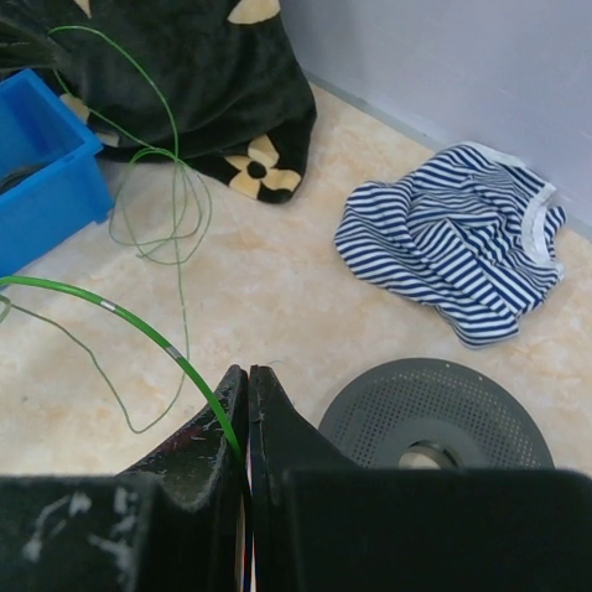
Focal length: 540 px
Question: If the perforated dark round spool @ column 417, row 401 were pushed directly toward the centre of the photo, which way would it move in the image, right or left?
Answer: left

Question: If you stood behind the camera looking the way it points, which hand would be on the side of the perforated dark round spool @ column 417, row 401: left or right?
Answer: right

